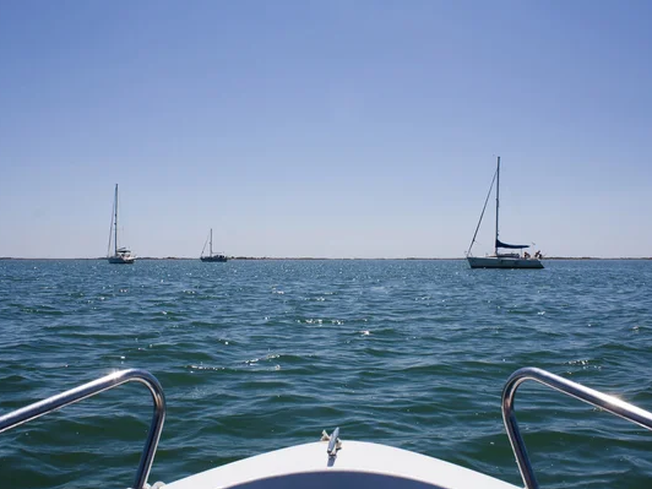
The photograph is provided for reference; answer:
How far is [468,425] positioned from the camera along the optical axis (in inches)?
180

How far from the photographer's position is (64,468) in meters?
3.73

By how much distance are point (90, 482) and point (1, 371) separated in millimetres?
4177

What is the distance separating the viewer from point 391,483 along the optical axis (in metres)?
2.04

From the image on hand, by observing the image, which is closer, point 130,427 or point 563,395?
point 130,427

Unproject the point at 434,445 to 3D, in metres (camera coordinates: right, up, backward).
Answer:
(0.98, -1.81, -4.11)

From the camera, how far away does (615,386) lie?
5955 mm

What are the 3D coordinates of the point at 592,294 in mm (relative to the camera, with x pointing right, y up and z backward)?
(12141, -2299, -20548)

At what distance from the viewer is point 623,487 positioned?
133 inches

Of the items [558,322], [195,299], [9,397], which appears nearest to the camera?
[9,397]

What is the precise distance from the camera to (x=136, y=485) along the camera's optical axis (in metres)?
1.93

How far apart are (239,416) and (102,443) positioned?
4.21 ft

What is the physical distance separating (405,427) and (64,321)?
1034 centimetres

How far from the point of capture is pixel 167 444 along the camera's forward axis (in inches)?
162

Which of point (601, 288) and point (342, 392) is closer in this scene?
point (342, 392)

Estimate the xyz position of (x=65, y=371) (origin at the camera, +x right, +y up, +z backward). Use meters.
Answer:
(-3.75, -1.84, -6.74)

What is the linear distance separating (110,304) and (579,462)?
51.6 ft

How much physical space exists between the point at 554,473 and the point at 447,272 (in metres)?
52.3

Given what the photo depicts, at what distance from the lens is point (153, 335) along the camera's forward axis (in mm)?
9742

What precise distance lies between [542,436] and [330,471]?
10.2 feet

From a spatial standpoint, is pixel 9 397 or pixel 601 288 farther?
pixel 601 288

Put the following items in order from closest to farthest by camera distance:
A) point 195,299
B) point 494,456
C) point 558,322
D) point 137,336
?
point 494,456 → point 137,336 → point 558,322 → point 195,299

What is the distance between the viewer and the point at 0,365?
6.94m
